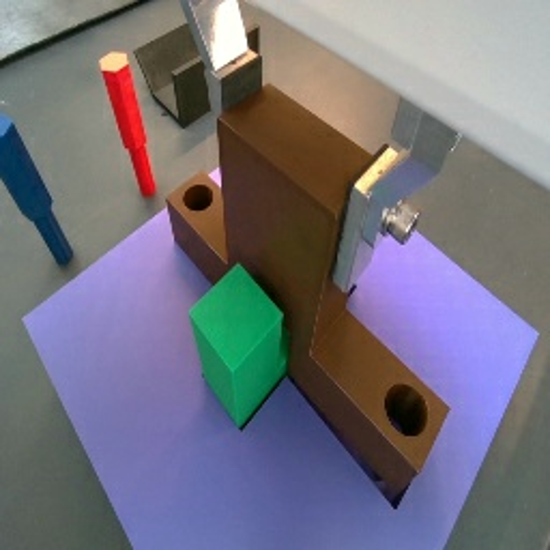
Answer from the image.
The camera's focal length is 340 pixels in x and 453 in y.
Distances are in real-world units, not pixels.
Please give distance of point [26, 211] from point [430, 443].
About 11.3 in

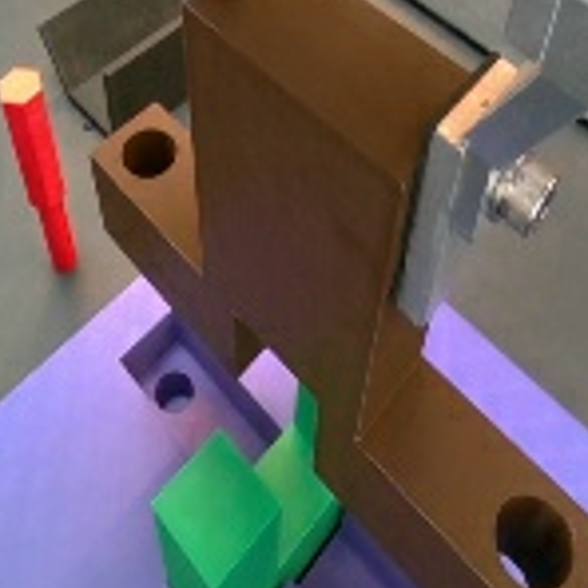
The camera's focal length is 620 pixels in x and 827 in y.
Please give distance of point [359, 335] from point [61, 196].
About 9.8 in

